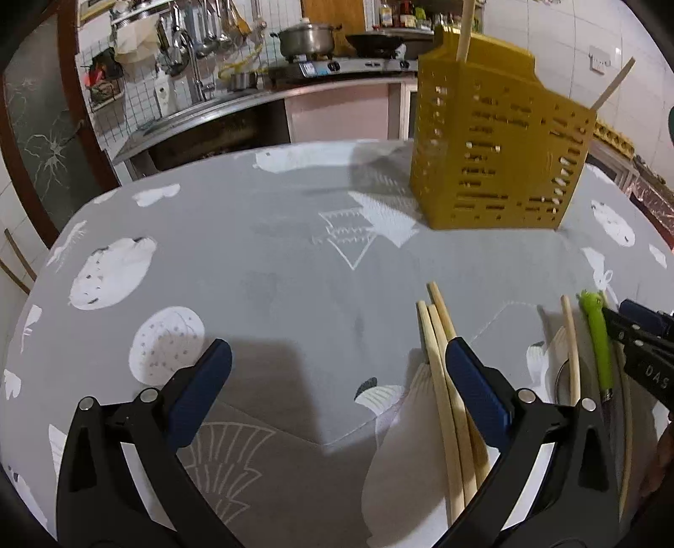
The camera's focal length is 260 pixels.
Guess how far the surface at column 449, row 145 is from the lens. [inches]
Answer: 5.7
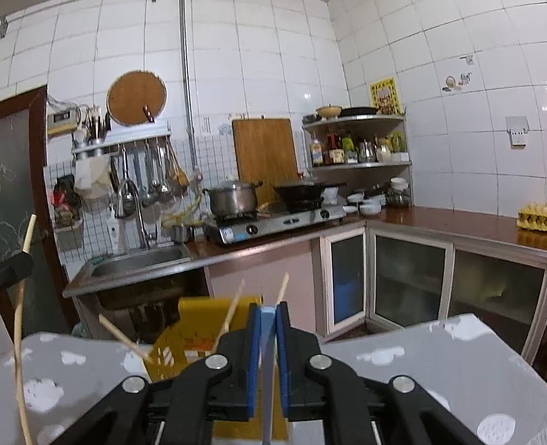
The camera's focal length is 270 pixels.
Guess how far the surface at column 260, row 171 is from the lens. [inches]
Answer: 69.0
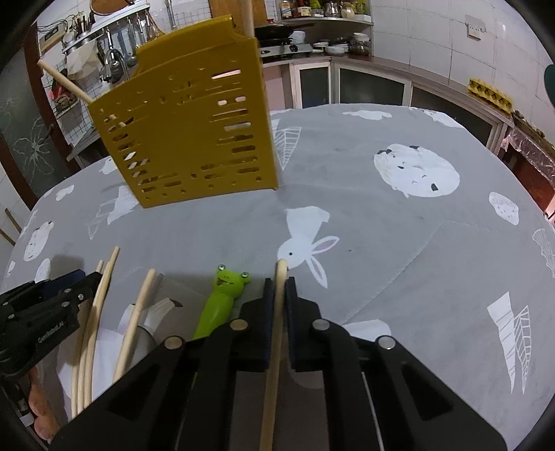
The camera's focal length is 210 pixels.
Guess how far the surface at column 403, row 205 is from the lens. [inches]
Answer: 6.2
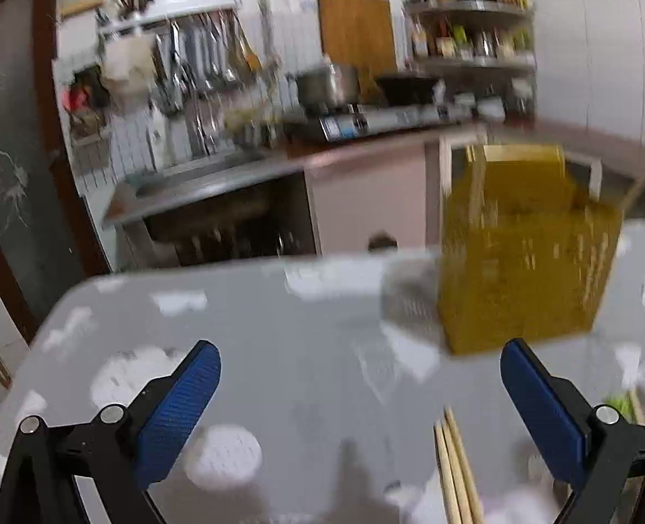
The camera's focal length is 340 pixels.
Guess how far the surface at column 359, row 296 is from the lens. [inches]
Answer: 14.5
